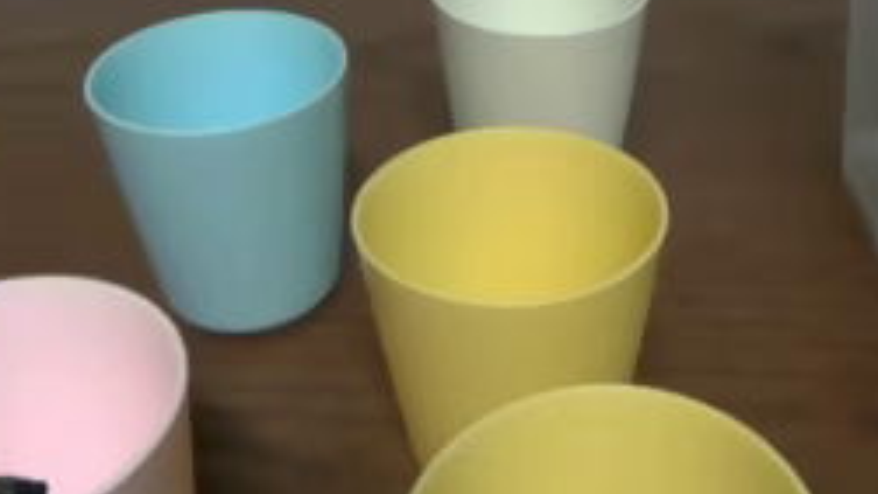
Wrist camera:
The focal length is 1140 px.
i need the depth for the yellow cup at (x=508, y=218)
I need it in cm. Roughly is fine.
The camera is separated from the yellow cup at (x=508, y=218) by 32 cm.
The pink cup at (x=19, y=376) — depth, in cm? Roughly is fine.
The camera is separated from the pink cup at (x=19, y=376) by 26 cm.
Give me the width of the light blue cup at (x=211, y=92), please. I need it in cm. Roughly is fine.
In reality, the light blue cup at (x=211, y=92) is 7 cm wide.
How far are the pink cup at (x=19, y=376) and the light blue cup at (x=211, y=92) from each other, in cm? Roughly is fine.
The distance of the pink cup at (x=19, y=376) from the light blue cup at (x=211, y=92) is about 13 cm.
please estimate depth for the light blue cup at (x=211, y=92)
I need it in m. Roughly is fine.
The light blue cup at (x=211, y=92) has a depth from the camera of 0.36 m.
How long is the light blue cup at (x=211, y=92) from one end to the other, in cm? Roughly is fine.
Along its longest axis, the light blue cup at (x=211, y=92) measures 10 cm.
